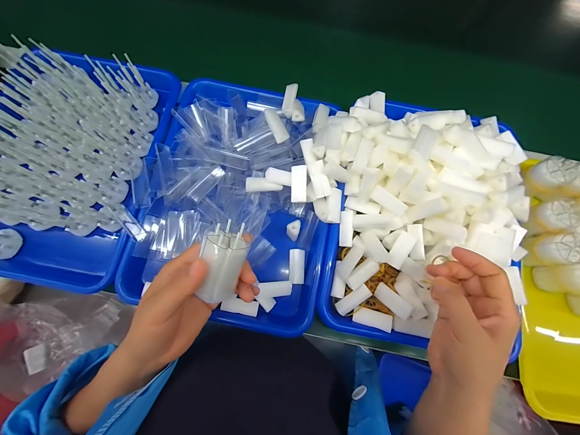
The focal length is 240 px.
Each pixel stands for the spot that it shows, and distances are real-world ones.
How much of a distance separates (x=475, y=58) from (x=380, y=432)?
1570 millimetres

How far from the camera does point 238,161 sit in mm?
333

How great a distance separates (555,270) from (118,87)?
647 millimetres

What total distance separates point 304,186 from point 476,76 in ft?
4.581

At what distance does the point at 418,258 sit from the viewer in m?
0.307

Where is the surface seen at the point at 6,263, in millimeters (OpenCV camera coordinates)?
(-357, 58, 308)

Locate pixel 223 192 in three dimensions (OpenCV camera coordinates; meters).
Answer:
(-0.088, -0.033, 0.323)

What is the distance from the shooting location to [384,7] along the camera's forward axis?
1329 millimetres

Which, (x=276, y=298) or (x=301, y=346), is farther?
(x=301, y=346)

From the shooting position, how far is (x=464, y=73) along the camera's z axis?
121.2 cm

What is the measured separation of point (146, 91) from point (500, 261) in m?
0.525

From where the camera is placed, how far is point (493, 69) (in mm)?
1128

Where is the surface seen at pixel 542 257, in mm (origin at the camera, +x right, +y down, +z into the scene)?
(316, 50, 306)

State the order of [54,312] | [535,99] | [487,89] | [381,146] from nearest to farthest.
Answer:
1. [381,146]
2. [54,312]
3. [535,99]
4. [487,89]

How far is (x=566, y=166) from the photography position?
317 mm

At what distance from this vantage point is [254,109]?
0.356m

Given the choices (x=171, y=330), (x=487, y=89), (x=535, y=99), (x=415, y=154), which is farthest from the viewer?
(x=487, y=89)

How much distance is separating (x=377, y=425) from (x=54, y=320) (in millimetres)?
854

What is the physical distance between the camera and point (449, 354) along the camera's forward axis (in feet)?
0.719

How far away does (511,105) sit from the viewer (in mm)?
1092

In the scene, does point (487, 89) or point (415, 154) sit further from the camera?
point (487, 89)

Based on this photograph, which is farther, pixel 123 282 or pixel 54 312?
pixel 54 312

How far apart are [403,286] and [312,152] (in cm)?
20.2
